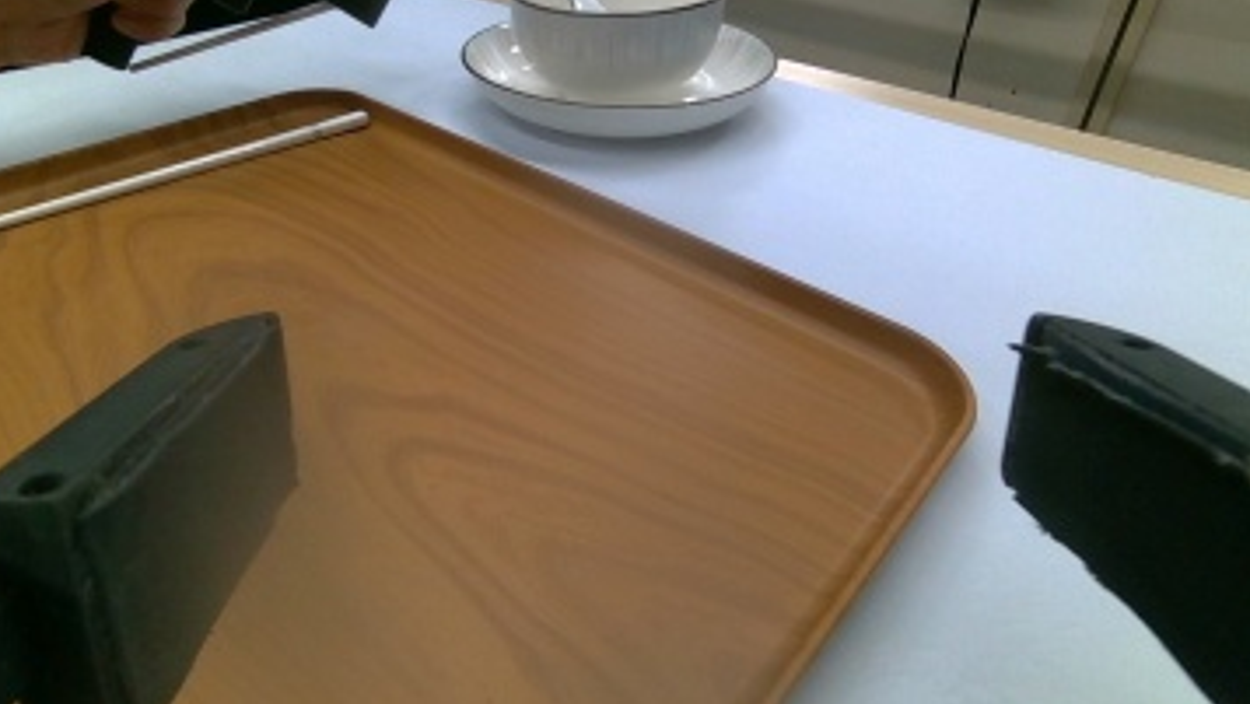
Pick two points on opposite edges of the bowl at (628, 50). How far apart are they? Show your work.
True size ≈ 10.5 cm
Edges: (512, 28), (719, 28)
Apparent size = 719 − 512 = 207 px
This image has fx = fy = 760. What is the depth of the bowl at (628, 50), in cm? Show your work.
Distance = focal length × true size ÷ apparent size = 760 × 10.5 ÷ 207 = 38.6 cm
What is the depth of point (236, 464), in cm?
7.8
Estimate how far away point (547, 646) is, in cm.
17.2
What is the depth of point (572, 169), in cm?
37.9
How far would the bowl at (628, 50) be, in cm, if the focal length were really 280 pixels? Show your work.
Distance = focal length × true size ÷ apparent size = 280 × 10.5 ÷ 207 = 14.2 cm
